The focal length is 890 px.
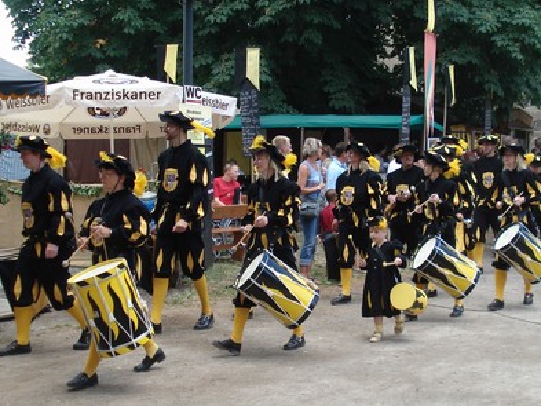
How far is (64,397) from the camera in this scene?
680cm

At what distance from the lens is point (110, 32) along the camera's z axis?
22455mm

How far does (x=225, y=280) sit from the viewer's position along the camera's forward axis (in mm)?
12294

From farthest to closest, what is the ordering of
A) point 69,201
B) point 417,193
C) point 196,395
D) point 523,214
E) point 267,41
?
point 267,41 → point 523,214 → point 417,193 → point 69,201 → point 196,395

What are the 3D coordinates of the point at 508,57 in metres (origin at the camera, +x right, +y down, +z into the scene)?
(5.65, -3.46, 21.01)

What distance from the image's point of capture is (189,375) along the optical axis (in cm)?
740

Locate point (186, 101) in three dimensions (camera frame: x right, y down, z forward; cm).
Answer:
(-110, -133, 1168)

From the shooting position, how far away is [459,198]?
10.6m

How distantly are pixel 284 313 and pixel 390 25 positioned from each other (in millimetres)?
16399

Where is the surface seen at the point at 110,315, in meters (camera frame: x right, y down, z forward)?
(-1.18, 0.84, 6.63)

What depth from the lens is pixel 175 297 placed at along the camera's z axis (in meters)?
11.0

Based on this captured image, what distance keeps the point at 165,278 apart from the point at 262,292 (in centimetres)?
147

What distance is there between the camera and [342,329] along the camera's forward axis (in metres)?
9.35

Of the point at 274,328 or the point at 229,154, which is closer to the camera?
the point at 274,328

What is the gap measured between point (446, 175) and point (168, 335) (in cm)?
396

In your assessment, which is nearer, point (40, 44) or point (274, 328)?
point (274, 328)

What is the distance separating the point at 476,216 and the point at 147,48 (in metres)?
12.9

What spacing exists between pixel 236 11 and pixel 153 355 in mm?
15033

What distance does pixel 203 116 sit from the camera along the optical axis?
39.5 ft

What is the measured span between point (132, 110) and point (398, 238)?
19.3 feet

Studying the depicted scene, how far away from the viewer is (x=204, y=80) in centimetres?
2171

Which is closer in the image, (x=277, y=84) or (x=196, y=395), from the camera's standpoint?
(x=196, y=395)

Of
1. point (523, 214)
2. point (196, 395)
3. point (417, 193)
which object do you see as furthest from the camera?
point (523, 214)
